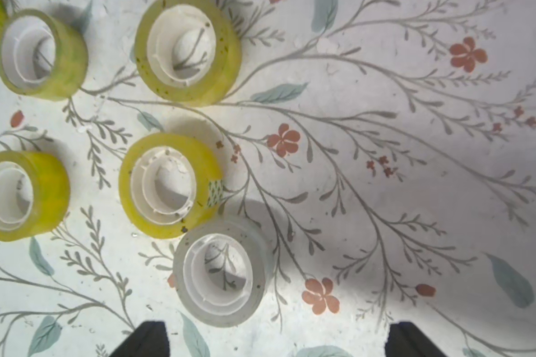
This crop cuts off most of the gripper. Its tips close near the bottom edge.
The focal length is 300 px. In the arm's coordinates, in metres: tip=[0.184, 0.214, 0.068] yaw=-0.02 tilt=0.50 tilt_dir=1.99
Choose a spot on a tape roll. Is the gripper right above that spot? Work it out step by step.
Tape roll: pixel (187, 43)
Where the gripper would land: (303, 275)
Gap right in the image ≈ -0.062 m
Gap up in the image ≈ 0.111 m
Image right, in the arm's axes = (cos(yaw), sin(yaw)) = (cos(-0.02), sin(-0.02)) = (1.000, -0.020)
Image up, in the arm's axes = (-sin(yaw), cos(yaw)) = (0.020, 1.000)
Move = gap right × image right + gap up × image up = -0.062 × (1.000, -0.020) + 0.111 × (0.020, 1.000) = (-0.060, 0.112) m
Target = tip + move = (0.184, 0.214) + (-0.060, 0.112) = (0.124, 0.326) m
Length of the move = √((-0.060)² + 0.112²) = 0.127 m
Lined up (within 0.02 m)? 0.127 ≥ 0.02, so no
